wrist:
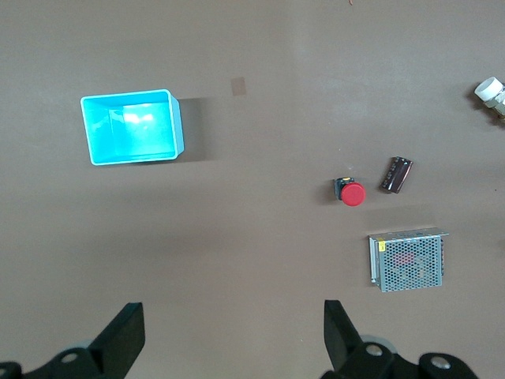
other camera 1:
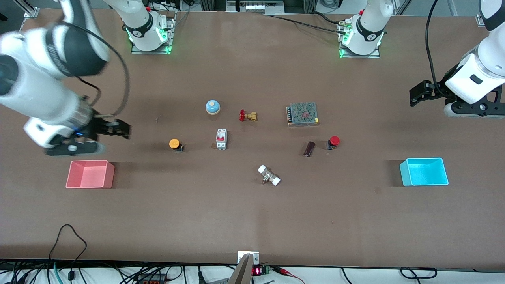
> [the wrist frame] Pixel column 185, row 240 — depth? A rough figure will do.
I'd say 588 millimetres.
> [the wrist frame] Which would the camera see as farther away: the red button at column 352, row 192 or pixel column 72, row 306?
I think pixel column 72, row 306.
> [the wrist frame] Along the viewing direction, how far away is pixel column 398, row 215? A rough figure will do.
Roughly 567 millimetres from the viewpoint.
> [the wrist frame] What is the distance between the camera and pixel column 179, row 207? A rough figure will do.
It's about 576 millimetres away.
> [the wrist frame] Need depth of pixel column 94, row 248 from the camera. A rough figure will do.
It's 597 millimetres away.
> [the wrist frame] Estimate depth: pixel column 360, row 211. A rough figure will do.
Looks like 568 millimetres.
